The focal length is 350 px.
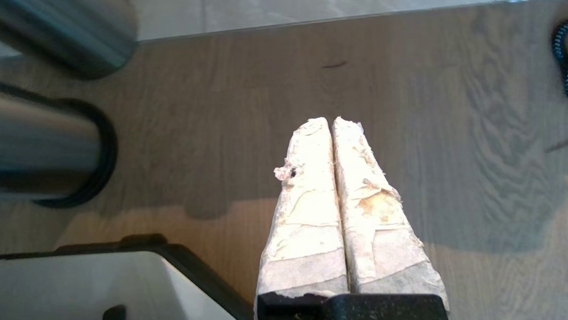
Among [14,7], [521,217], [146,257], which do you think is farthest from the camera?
[521,217]

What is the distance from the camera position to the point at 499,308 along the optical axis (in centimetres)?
61.2

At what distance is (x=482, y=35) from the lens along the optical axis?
26.16 inches

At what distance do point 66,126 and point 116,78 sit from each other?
18.3 cm

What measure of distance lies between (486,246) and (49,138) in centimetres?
78.4

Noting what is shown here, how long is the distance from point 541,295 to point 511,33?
50.8 cm

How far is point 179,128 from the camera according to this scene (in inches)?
28.55

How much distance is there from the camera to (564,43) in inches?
24.92

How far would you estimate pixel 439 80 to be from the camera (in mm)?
665

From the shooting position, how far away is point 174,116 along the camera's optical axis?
72.9cm

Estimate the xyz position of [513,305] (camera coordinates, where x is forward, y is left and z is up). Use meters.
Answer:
(0.612, -0.421, -0.266)

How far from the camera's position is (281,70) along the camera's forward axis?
0.711 m

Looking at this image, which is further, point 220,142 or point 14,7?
point 220,142

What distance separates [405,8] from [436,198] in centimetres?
39.5

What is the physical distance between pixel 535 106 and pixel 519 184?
0.515 ft

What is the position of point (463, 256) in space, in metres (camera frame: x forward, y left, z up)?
(0.625, -0.335, -0.179)

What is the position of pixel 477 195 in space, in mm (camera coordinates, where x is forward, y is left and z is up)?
(632, -368, -67)

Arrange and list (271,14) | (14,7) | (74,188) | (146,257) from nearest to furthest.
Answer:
(146,257), (14,7), (74,188), (271,14)

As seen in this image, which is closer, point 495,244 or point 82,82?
point 495,244

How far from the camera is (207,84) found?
28.66 inches

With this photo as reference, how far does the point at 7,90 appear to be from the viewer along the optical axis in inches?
20.72

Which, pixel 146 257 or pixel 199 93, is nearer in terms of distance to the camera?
pixel 146 257

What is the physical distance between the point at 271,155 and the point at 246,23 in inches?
11.51
